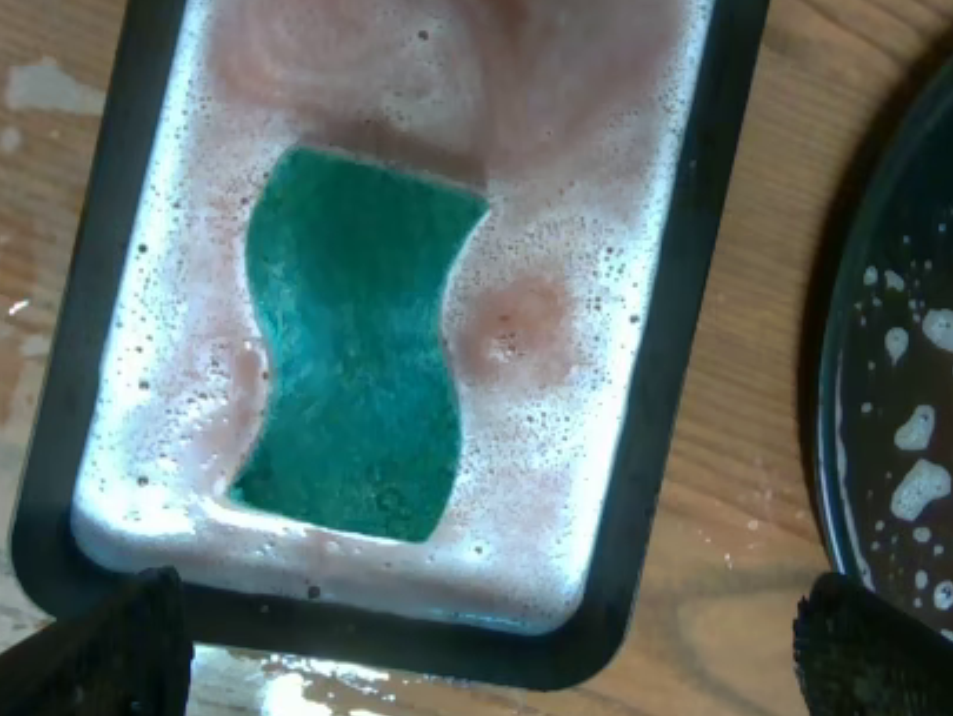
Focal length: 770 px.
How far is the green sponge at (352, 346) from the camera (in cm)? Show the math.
Physical span: about 12.3 cm
Edges: (333, 525), (373, 165)
Span in the image = sqrt((373 - 333)^2 + (525 - 165)^2) = 362 px
Distance from the camera = focal length * physical span / span in the image = 770 * 12.3 / 362 = 26.2 cm
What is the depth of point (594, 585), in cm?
27.6
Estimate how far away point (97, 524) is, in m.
0.244
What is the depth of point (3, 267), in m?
0.241
